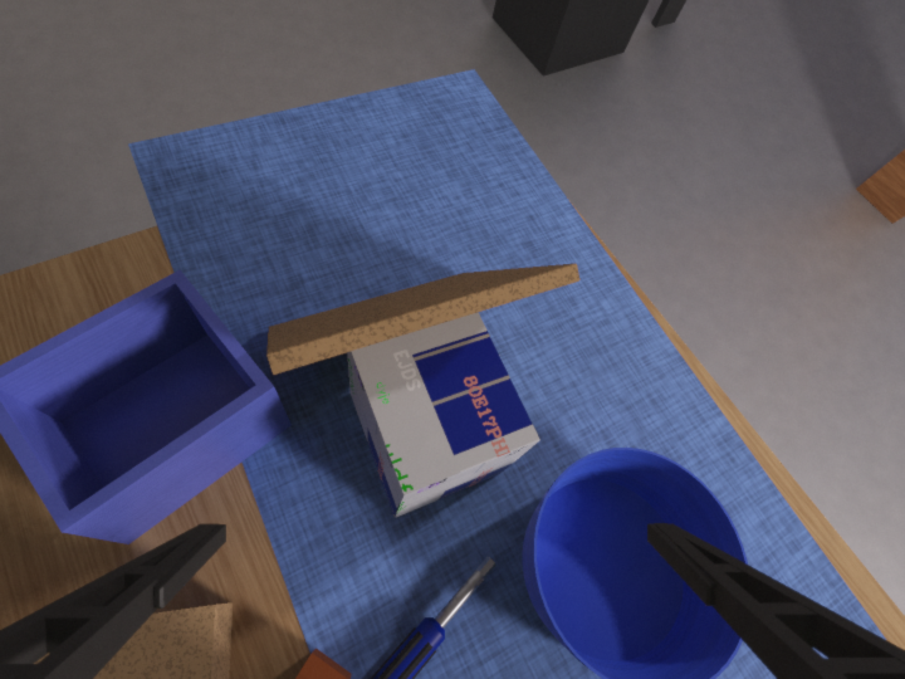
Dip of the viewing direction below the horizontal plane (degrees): 63
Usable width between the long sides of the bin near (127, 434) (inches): 2.9
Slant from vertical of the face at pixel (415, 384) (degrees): 90
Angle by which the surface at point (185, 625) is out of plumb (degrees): 90
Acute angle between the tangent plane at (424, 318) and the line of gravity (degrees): 57
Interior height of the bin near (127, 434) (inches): 2.4
